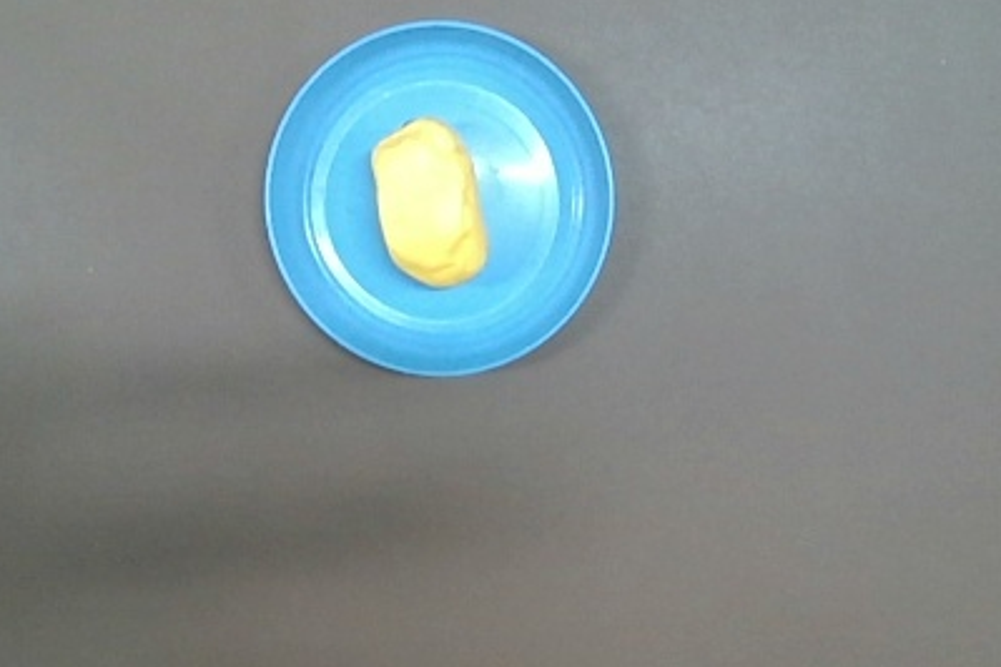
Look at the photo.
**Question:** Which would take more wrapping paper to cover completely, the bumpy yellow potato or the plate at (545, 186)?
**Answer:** the plate

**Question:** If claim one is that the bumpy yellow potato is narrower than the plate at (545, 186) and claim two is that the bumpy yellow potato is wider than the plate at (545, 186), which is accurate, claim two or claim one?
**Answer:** claim one

